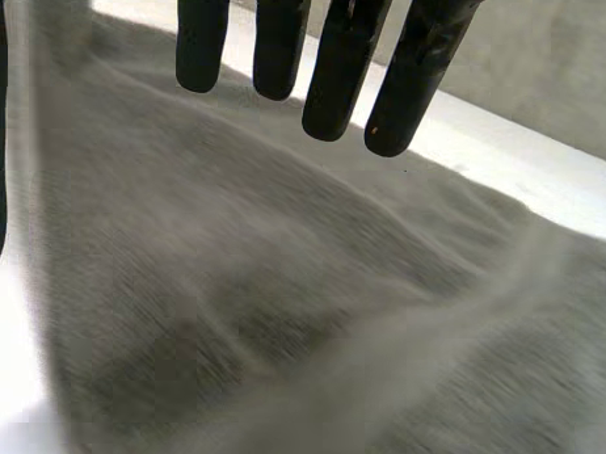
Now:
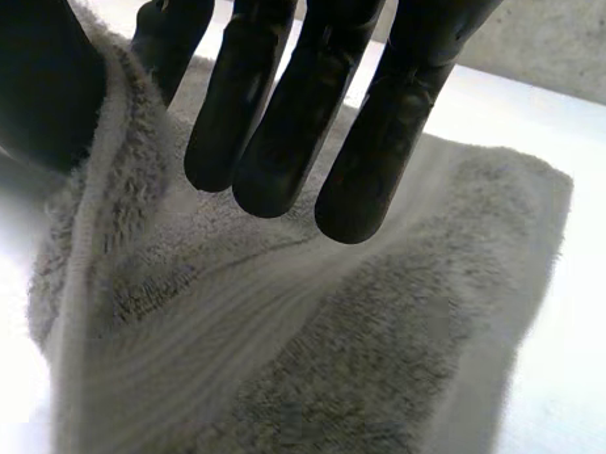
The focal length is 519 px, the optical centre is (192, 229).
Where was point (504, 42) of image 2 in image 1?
out of view
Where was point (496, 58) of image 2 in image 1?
[601, 141]
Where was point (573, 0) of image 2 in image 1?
out of view
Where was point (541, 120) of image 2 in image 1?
out of view
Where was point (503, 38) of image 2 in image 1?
out of view
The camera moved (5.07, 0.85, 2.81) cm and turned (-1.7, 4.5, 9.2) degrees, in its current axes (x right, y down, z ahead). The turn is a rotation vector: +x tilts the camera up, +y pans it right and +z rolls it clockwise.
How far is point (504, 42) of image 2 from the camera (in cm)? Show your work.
In image 1: out of view, so can't triangulate
Depth by eye ≈ 58.2 cm
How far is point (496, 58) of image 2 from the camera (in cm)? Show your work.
In image 1: (601, 141)
Lens distortion: too large to triangulate
Depth by eye ≈ 59.2 cm
